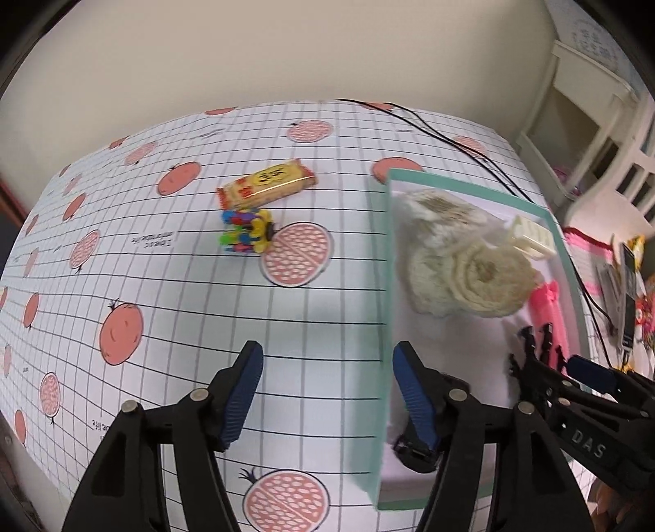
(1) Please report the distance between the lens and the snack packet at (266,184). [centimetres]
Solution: 23.2
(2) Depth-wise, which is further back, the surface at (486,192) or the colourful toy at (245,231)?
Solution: surface at (486,192)
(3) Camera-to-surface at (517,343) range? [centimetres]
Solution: 18.2
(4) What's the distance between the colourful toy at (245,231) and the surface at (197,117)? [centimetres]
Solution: 37.0
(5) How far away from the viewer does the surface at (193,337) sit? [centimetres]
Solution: 19.1
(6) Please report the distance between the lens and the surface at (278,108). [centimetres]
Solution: 36.5
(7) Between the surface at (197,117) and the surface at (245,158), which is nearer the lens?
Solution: surface at (245,158)
